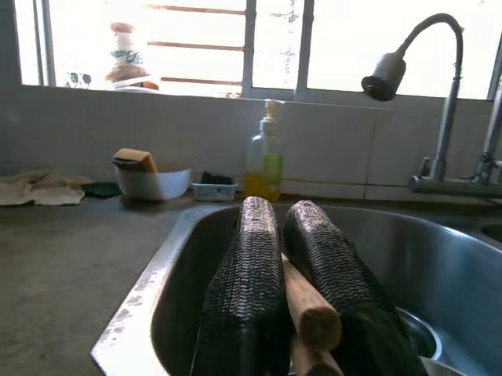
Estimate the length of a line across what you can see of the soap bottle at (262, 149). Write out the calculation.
Physical span ≈ 6.1 cm
Edge pixels: (247, 148), (280, 151)
Span in the image = √((280 − 247)² + (151 − 148)²) = 33 px
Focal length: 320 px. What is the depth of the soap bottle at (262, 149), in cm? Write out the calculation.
Depth = focal length × physical span / span in the image = 320 × 6.1 / 33 = 59.2 cm
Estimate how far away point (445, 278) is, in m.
0.510
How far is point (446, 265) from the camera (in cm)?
51.1
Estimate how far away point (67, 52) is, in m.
0.730
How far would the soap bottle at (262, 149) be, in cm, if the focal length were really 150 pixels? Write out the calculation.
Depth = focal length × physical span / span in the image = 150 × 6.1 / 33 = 27.7 cm
